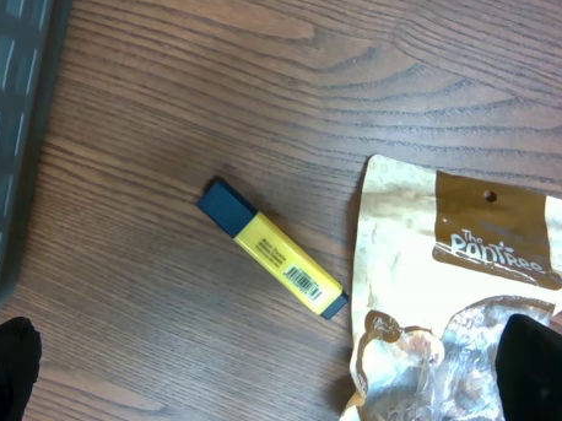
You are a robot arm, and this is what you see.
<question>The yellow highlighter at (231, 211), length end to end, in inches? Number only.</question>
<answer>4.5</answer>
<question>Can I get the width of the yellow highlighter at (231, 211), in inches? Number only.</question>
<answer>0.9</answer>
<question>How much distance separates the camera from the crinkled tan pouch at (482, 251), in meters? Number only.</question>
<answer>0.225</answer>
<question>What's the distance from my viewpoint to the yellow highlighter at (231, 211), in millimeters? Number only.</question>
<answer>252</answer>
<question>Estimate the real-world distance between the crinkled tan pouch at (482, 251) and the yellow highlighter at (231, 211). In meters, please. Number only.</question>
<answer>0.148</answer>
